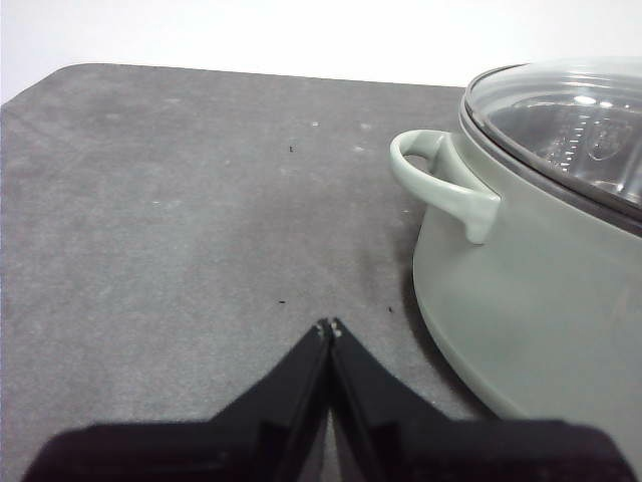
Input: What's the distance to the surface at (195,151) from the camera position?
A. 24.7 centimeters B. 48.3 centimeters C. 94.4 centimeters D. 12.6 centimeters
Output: B.
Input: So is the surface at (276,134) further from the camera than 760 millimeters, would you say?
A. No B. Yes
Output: A.
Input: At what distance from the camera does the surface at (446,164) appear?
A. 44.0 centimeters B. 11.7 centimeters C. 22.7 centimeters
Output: C.
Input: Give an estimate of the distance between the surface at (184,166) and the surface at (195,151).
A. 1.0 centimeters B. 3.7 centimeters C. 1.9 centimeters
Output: B.
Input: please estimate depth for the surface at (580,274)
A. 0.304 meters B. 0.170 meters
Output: B.
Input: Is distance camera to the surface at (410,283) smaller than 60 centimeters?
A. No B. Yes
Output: B.
